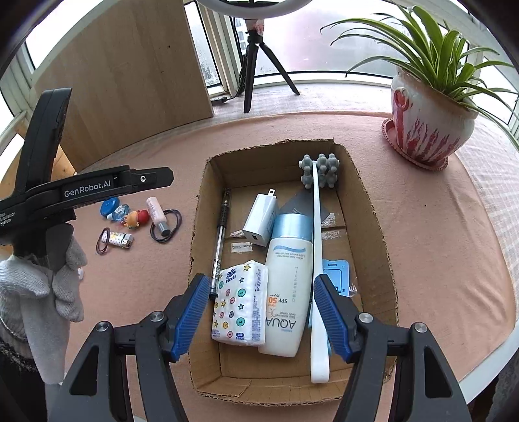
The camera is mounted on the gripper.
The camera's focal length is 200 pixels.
- Which edge should a side-to-side scan start from, left or right, if the patterned lighter is meant to come after the long-handled massage roller?
1) left
2) right
- 2
- Of the patterned lighter or the white sunscreen bottle near [287, 292], which one would someone be wrong to call the one on the left in this photo?
1) the white sunscreen bottle
2) the patterned lighter
- 1
